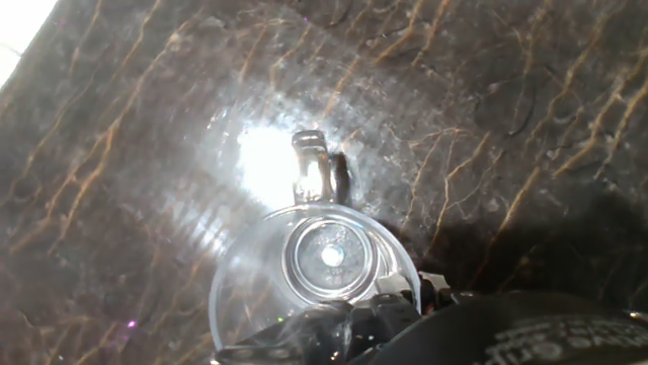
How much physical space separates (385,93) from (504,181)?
4.10 inches

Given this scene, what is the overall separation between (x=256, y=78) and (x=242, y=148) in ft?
0.169

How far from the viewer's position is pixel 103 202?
334 millimetres

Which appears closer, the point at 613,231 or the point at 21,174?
the point at 613,231

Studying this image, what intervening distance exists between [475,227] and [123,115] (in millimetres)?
266

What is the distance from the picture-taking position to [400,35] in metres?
0.328

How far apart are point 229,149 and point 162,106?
0.058 m

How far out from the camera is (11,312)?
334 mm

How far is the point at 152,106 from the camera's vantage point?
1.100 feet

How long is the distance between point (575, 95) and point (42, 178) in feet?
1.269

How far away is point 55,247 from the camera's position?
1.097 ft

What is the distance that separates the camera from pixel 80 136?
1.106 feet

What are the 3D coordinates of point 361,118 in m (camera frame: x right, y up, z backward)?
(0.022, 0.048, -0.327)

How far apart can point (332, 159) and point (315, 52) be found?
0.257 feet

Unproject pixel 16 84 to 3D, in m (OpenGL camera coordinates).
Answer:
(-0.234, 0.075, -0.341)

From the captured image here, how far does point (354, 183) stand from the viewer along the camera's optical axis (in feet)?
1.069

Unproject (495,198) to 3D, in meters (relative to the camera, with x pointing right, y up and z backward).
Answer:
(0.115, -0.009, -0.321)

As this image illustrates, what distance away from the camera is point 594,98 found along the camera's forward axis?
1.052 ft

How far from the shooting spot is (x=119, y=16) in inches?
13.35
